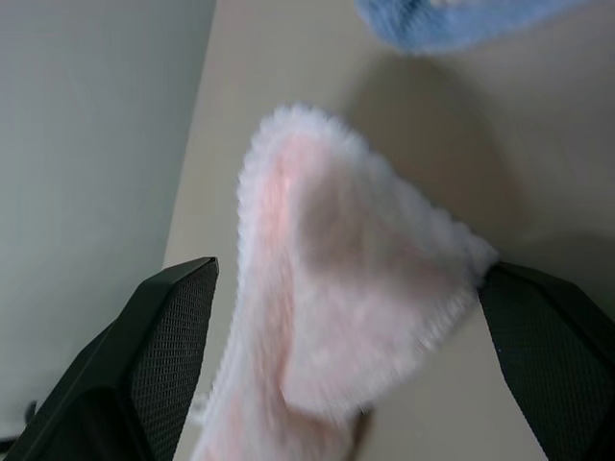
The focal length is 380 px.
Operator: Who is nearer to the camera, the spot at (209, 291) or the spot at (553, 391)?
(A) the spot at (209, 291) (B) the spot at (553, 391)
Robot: B
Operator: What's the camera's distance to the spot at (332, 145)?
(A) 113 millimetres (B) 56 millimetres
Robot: A
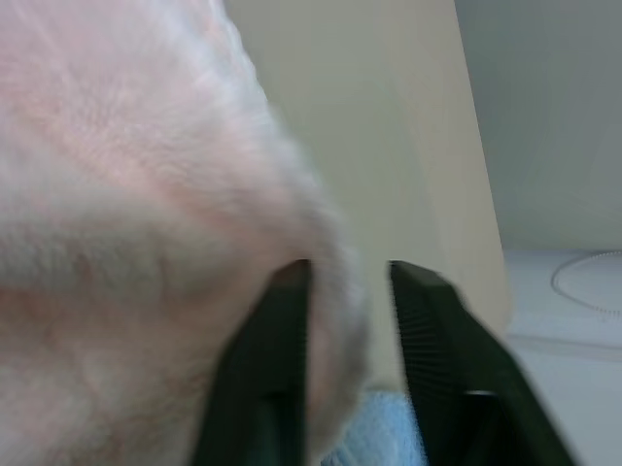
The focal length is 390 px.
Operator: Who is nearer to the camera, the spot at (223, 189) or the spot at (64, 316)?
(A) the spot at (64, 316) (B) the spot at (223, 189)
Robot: A
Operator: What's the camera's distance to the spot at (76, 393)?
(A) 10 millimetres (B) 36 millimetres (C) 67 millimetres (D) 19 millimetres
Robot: C
